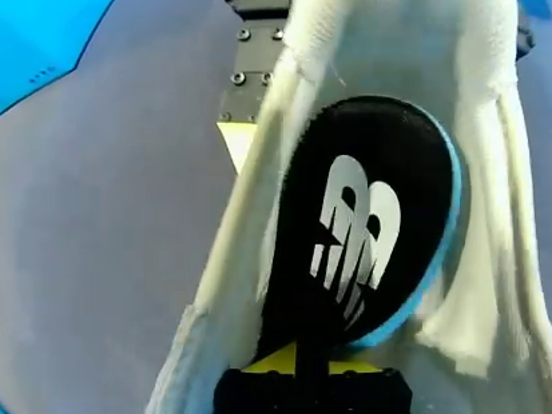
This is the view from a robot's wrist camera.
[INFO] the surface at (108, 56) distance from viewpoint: 19.6 cm.
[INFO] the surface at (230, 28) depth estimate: 17.5 cm.
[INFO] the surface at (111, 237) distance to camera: 16.1 cm.
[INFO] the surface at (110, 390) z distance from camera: 14.4 cm.
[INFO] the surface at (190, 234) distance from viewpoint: 15.1 cm.
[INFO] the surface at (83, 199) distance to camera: 17.1 cm.
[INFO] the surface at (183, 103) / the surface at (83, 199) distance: 9.9 cm.
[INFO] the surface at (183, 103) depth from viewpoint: 16.8 cm.
